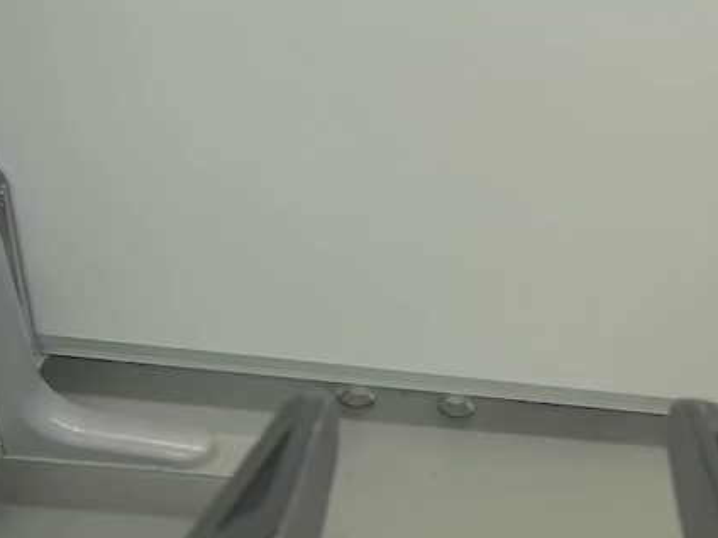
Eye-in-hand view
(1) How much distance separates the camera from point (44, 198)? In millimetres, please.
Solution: around 687mm
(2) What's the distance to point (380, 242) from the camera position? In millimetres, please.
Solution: around 690mm
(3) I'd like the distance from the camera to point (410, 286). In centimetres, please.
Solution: around 71.1cm
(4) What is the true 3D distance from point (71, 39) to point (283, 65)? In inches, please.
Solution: around 5.7in
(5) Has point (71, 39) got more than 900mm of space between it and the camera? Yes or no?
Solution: no
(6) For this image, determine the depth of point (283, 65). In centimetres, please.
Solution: around 62.4cm
